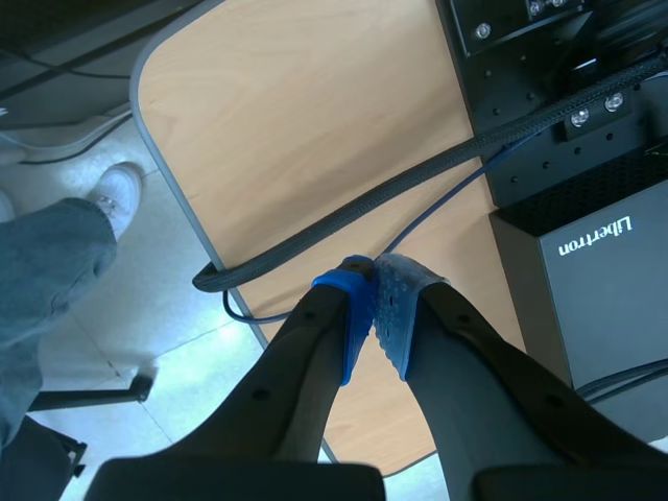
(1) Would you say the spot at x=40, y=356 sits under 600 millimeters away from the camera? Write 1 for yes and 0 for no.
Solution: 0
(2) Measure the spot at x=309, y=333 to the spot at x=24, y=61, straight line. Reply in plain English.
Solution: Best guess: 538 millimeters.
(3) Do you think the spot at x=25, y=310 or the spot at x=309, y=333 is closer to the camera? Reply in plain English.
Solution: The spot at x=309, y=333 is in front.
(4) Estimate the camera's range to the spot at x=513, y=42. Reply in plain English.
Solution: About 319 millimeters from the camera.
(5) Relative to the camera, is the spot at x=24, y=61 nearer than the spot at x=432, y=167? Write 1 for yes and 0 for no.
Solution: 0
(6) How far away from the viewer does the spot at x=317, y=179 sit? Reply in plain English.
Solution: I'd estimate 339 millimeters.
